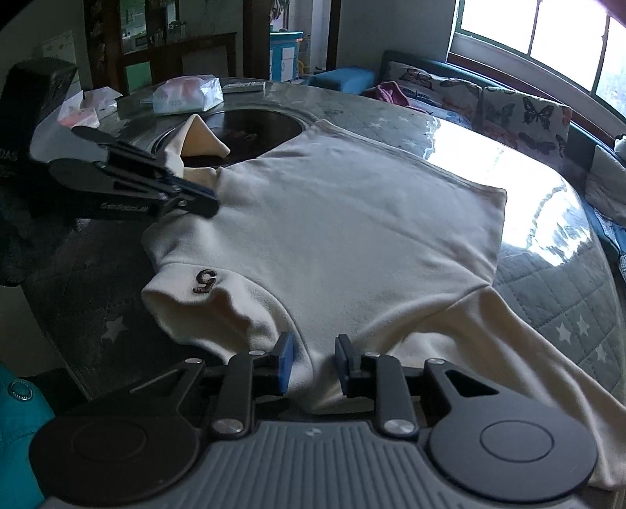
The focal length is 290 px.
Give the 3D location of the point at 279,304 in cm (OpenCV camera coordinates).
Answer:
(-2.3, 2.3, 19.2)

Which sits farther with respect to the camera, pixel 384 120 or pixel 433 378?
pixel 384 120

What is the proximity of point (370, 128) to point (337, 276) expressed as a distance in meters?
0.34

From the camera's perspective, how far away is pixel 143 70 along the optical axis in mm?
2710

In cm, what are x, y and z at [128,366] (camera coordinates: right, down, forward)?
(-12.8, 6.6, 16.1)

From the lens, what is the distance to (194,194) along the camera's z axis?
0.738 ft

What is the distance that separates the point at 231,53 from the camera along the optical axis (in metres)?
2.00

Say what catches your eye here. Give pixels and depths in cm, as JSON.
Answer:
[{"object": "grey quilted counter", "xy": [555, 269], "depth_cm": 24.6}, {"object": "shirt", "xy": [344, 234], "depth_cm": 24.9}]

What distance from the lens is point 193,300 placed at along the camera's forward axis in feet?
0.57

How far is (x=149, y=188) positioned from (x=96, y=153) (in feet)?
0.19

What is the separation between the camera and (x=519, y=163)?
0.43 meters

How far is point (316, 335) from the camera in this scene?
18.1 centimetres

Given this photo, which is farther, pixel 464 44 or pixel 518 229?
pixel 464 44

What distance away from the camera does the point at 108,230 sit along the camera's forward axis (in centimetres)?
24.7

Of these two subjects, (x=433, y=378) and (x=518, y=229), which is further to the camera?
(x=518, y=229)

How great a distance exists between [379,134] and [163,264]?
0.38 meters

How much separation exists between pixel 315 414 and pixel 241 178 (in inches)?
9.50

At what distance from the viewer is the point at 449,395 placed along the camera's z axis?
0.217 ft
